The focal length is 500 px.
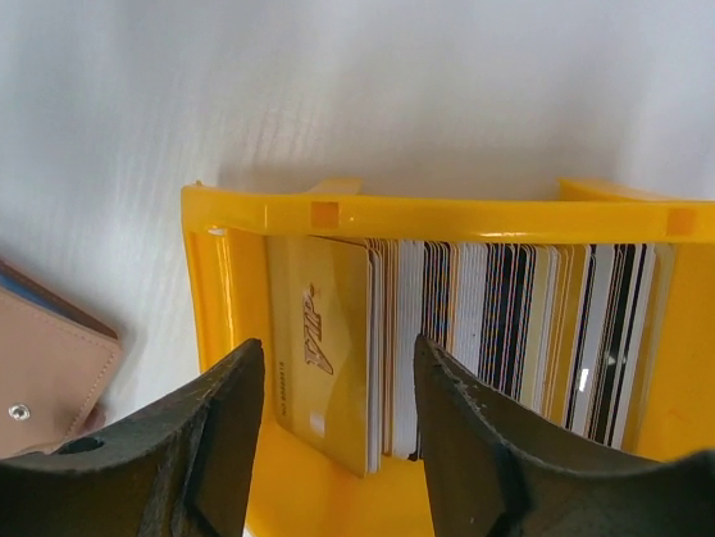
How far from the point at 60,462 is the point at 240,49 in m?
0.169

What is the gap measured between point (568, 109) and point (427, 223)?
10.2 cm

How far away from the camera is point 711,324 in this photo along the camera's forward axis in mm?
159

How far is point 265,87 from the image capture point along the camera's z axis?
0.636 ft

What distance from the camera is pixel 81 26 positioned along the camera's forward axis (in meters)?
0.189

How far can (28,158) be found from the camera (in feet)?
0.665

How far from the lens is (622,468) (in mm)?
60

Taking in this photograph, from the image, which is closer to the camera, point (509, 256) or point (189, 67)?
point (509, 256)

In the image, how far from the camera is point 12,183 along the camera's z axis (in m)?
0.205

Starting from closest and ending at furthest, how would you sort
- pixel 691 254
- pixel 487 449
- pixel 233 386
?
pixel 487 449, pixel 233 386, pixel 691 254

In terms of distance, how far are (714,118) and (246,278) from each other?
18.7 cm

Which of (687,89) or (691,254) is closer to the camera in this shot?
(691,254)

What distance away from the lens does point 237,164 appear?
20.2 centimetres

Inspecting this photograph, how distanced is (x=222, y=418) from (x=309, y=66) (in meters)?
0.144

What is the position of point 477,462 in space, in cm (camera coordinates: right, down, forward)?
(1.9, 3.1, 7.9)

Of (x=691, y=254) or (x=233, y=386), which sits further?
(x=691, y=254)

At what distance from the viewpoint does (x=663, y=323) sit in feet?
0.568

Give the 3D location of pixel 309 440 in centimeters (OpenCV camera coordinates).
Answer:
(-1.9, 6.8, 19.6)

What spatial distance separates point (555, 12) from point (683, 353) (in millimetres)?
129

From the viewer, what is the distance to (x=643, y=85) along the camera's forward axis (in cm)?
19.0

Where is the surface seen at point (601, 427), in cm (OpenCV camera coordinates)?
(9.0, 5.8, 18.3)

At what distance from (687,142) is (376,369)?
0.489ft

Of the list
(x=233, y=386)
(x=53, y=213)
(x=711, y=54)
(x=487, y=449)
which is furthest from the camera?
(x=53, y=213)
